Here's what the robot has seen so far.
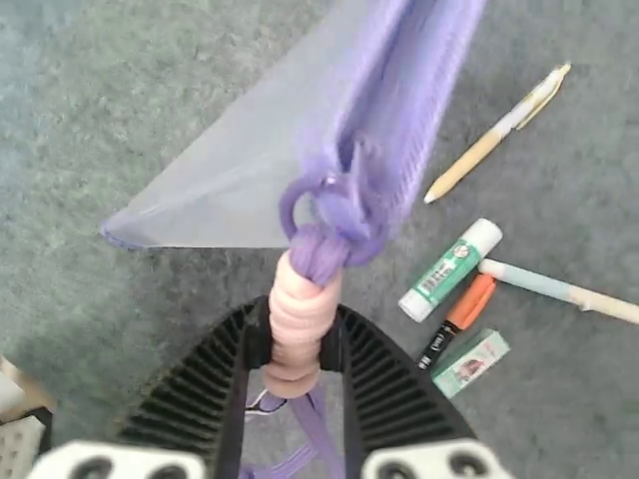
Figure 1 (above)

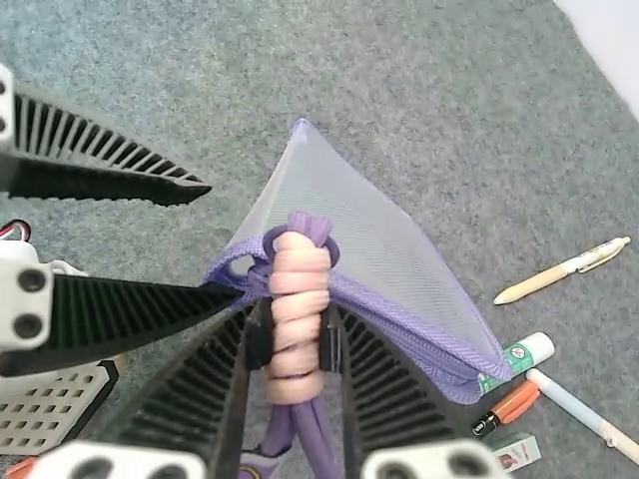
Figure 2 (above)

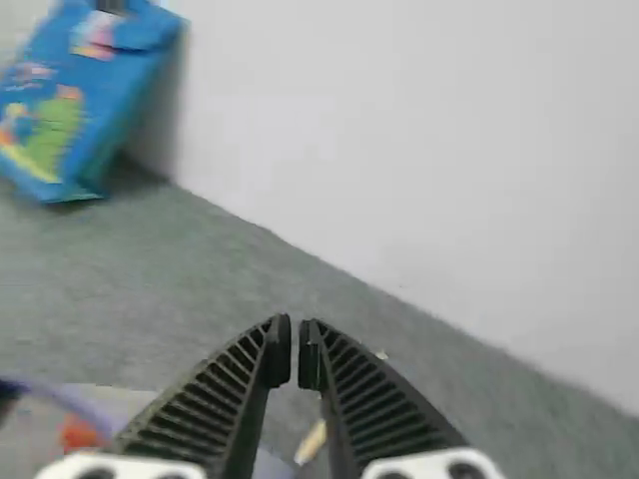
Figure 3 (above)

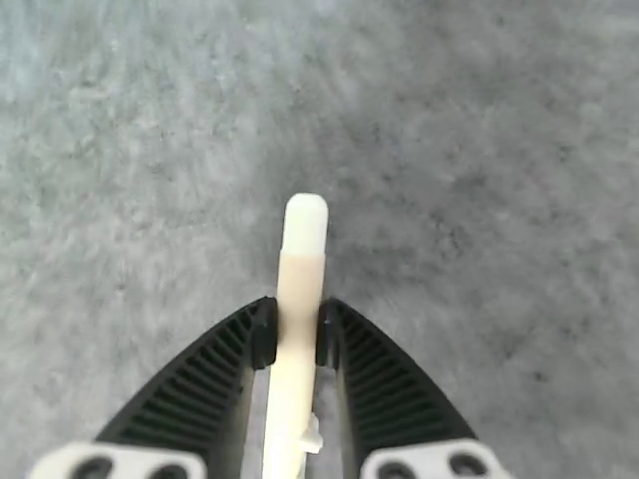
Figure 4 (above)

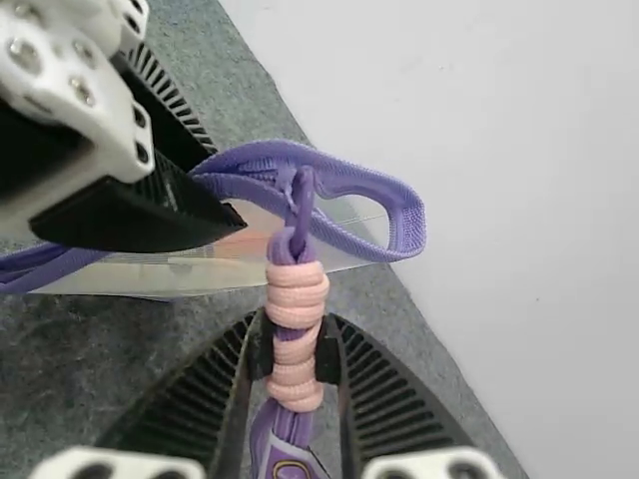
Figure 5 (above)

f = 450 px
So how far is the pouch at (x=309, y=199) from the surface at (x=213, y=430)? About 2.7 inches.
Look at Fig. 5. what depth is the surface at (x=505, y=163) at About 18.3 inches.
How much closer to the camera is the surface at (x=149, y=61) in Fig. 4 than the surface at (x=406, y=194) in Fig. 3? 13.8 inches.
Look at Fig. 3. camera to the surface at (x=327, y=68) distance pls About 18.4 inches.
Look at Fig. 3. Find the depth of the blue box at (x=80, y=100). About 20.9 inches.
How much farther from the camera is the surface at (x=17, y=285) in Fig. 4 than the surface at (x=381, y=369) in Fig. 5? 1.8 inches.
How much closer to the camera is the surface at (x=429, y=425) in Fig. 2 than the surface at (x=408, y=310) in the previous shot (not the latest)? 2.0 inches.
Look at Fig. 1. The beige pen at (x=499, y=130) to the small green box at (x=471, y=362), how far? About 6.3 inches.
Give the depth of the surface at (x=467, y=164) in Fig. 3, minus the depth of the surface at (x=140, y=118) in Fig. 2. 3.3 inches.
